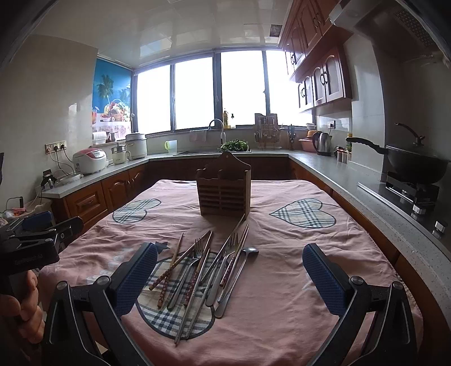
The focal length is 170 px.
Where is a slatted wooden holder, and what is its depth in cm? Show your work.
Pixel: (224, 191)
Opposite edges: (222, 215), (224, 152)
Size in the image = √((224 - 222)² + (215 - 152)²) = 63 px
Actual size ≈ 19.0 cm
Depth = focal length × actual size / size in the image = 170 × 19.0 / 63 = 51.3 cm
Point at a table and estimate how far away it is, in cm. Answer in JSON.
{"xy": [296, 282], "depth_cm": 24.9}
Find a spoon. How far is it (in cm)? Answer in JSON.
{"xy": [249, 250], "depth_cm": 33.4}
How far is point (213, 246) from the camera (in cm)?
36.6
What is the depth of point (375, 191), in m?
0.476
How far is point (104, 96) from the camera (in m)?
1.517
